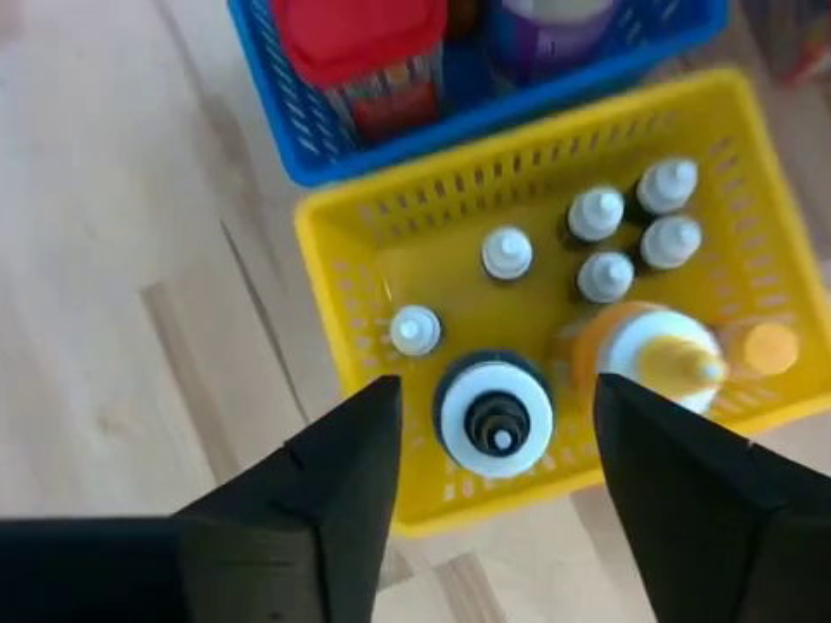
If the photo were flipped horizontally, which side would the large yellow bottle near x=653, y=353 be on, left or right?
left
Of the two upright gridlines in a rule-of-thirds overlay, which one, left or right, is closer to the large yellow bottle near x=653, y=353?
right
